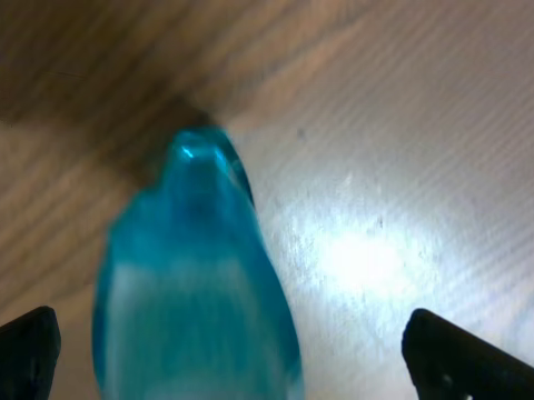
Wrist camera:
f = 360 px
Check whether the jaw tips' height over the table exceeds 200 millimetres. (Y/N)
N
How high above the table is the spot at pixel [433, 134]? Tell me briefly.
Relative to the table, the height of the spot at pixel [433, 134] is 0 millimetres.
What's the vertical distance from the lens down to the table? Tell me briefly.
The lens's height over the table is 181 millimetres.
